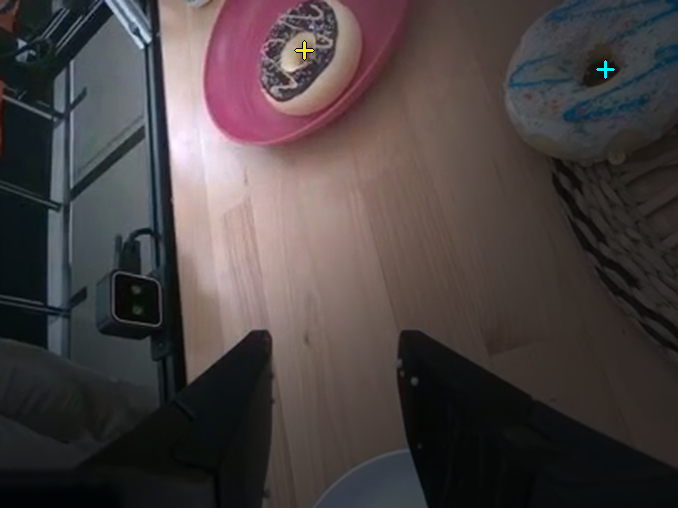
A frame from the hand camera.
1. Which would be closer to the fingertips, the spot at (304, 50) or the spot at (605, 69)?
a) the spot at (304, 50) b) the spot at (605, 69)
b
